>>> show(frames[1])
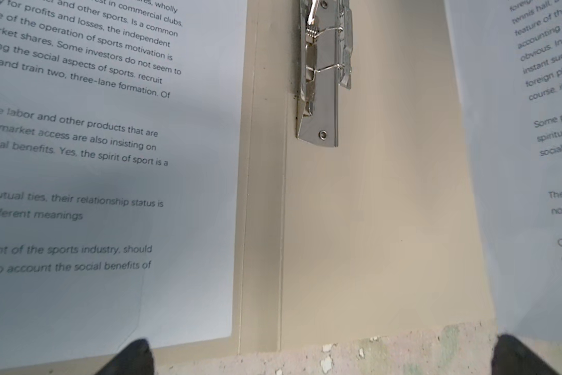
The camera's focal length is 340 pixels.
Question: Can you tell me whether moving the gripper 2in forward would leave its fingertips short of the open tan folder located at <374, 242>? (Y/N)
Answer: Y.

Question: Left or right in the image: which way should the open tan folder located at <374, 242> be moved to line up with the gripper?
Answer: Left.

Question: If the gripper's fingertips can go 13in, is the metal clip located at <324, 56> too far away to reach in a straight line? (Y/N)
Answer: N.

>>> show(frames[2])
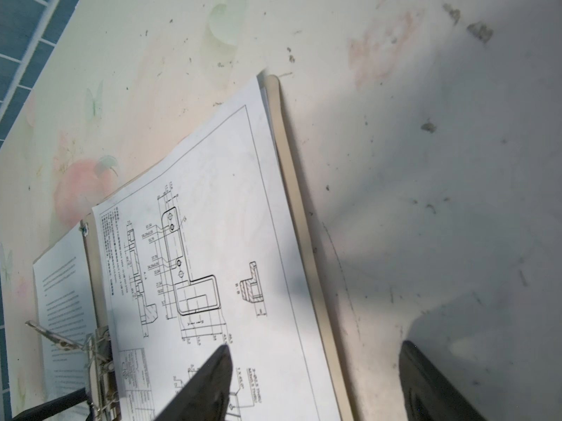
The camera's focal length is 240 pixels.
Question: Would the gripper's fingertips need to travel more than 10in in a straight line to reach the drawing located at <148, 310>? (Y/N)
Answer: N.

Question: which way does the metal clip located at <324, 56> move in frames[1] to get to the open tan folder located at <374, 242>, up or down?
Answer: Down.

